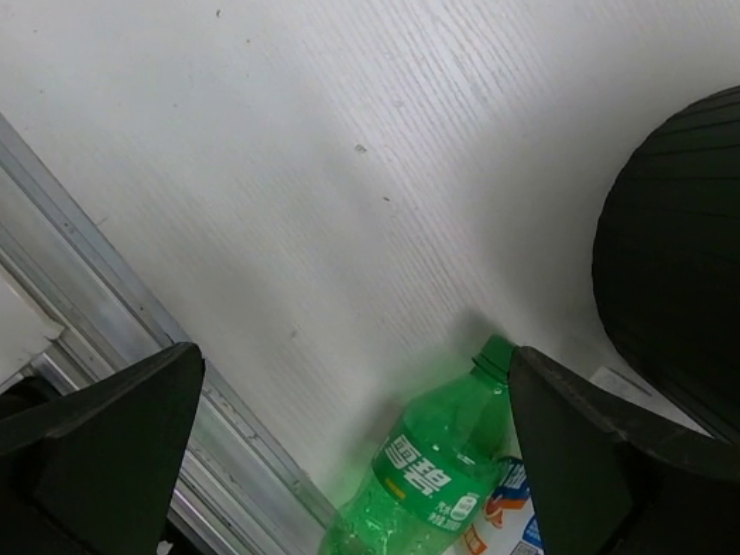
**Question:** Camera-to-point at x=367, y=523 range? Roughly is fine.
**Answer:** Roughly 28 centimetres.

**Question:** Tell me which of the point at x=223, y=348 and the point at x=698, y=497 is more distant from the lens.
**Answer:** My answer is the point at x=223, y=348.

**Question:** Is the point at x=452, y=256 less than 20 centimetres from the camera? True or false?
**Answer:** False

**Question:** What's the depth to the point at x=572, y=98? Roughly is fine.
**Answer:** That's 29 centimetres.

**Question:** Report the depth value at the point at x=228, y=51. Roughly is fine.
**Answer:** It's about 27 centimetres away.

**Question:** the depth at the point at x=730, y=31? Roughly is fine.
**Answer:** 29 centimetres or so.

